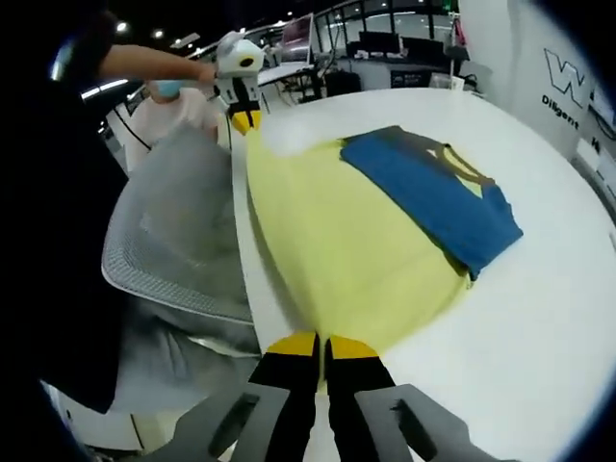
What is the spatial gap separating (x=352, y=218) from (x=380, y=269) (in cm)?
7.8

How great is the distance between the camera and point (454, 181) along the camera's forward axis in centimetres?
26.8

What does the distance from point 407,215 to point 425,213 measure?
1.02 inches

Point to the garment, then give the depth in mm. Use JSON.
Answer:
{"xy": [356, 250], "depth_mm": 231}

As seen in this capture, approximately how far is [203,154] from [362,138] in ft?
1.156

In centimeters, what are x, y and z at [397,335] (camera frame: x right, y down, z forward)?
(7.5, 9.0, 17.0)

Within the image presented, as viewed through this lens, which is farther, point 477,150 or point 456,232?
point 477,150

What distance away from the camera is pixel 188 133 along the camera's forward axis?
13.59 inches

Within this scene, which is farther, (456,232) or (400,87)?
(400,87)

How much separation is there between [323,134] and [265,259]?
1.062 feet

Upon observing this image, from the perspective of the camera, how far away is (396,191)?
275 mm

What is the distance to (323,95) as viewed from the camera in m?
2.788

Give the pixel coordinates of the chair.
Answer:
(173, 241)

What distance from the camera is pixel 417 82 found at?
1.580 metres

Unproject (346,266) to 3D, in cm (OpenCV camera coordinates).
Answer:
(3.1, 2.7, 22.2)

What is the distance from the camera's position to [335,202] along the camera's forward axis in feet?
0.918

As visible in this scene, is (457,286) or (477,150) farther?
(477,150)

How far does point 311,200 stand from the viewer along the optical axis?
0.953 feet

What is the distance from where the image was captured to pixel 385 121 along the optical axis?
1.388ft
